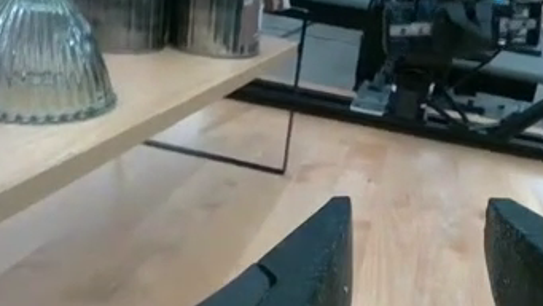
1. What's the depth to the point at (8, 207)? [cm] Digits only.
20.6
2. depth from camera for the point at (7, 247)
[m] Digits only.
0.422
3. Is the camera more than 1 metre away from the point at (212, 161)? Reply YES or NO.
NO
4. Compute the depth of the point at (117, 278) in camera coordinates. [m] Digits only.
0.396
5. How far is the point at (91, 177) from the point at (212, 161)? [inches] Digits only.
4.8
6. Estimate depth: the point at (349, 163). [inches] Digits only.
24.3
